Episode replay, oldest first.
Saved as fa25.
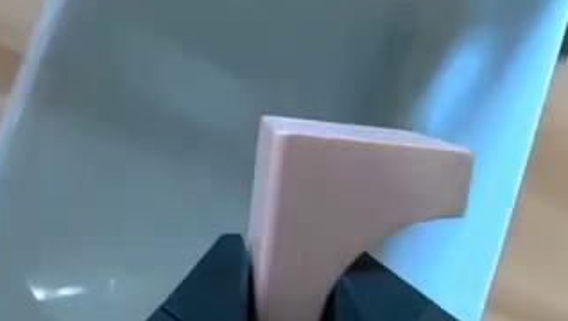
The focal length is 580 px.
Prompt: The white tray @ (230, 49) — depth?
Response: 220 mm.

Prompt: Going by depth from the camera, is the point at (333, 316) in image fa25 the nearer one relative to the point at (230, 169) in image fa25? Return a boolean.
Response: True

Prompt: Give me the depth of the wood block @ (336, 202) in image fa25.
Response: 87 mm.

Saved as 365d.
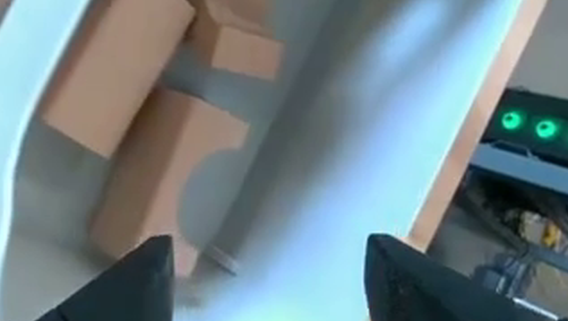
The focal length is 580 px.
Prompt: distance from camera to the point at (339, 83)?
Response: 257 mm.

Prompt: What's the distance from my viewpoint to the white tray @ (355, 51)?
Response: 258 mm.

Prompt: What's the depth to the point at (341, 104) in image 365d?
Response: 252 mm.

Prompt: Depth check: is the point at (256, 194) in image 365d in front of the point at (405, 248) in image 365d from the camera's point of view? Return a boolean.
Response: False

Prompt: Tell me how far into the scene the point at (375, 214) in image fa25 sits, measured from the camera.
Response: 88 mm.

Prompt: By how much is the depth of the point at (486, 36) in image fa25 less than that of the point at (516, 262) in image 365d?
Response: 2054 mm.

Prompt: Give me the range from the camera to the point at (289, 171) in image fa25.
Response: 84 mm.

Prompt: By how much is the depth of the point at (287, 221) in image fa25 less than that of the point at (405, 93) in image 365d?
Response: 150 mm.

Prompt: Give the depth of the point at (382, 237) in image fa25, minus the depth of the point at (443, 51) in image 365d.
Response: -144 mm.

